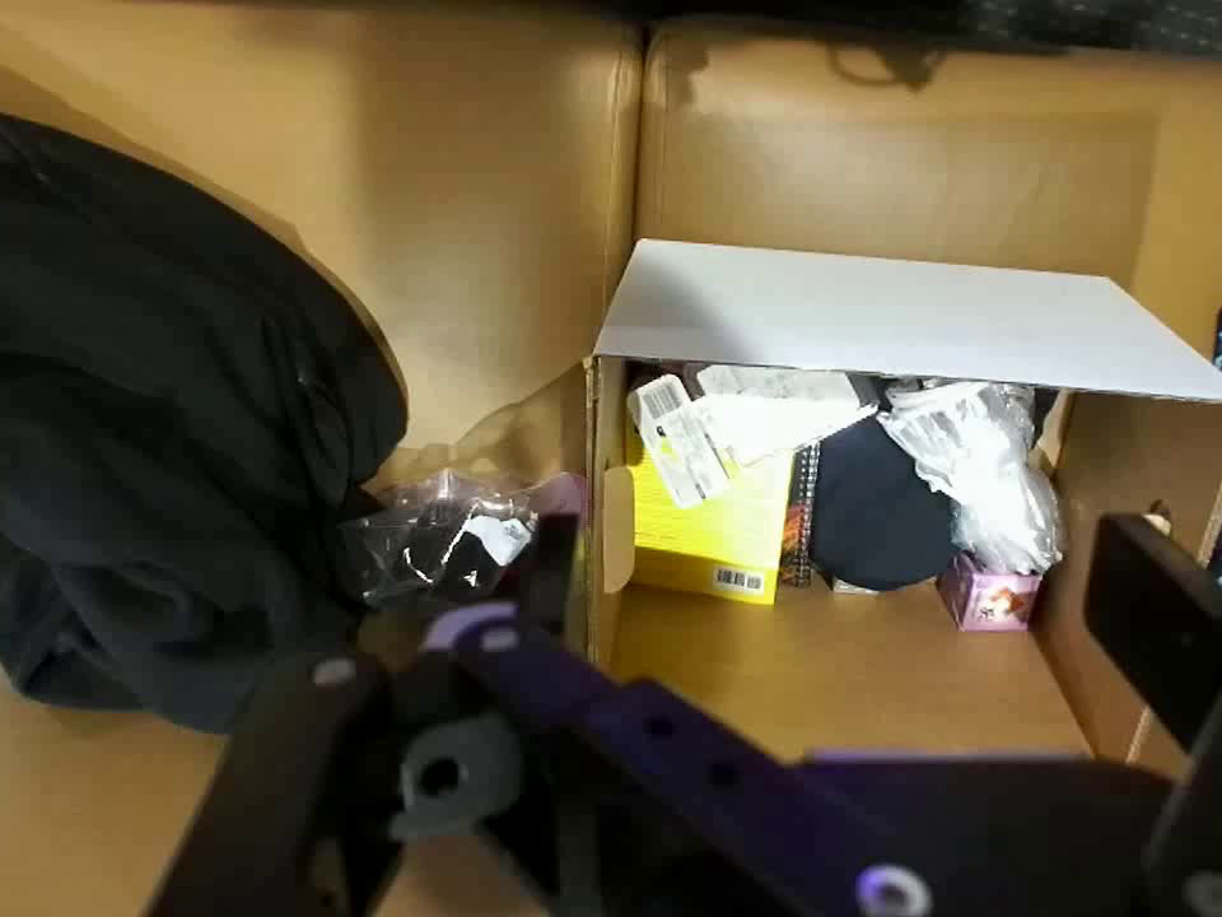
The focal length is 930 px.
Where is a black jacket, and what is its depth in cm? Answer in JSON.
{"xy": [102, 398], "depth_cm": 63.6}
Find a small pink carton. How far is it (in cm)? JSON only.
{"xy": [989, 596], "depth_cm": 81.2}
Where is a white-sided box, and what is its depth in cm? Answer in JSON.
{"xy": [917, 311], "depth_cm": 65.4}
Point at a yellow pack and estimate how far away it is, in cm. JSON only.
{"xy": [721, 524], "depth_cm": 81.5}
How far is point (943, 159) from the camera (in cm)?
76.6
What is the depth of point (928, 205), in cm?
77.7
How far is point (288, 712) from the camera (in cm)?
10.0
